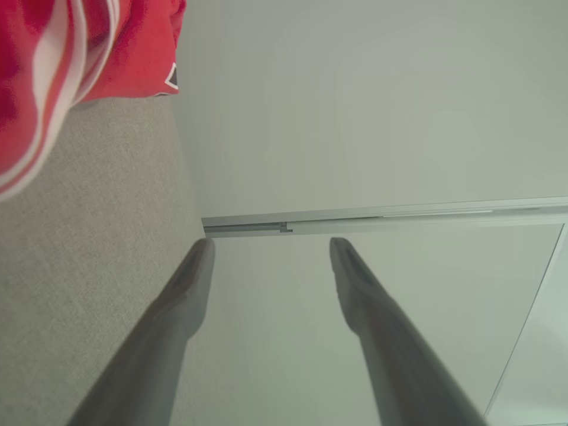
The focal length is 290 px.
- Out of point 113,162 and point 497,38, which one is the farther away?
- Point 497,38.
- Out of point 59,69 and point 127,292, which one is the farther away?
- Point 127,292.
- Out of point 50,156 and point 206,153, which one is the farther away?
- Point 206,153.
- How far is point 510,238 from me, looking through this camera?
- About 804 millimeters.
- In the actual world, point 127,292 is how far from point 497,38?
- About 803 millimeters.
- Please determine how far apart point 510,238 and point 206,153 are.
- About 850 millimeters.
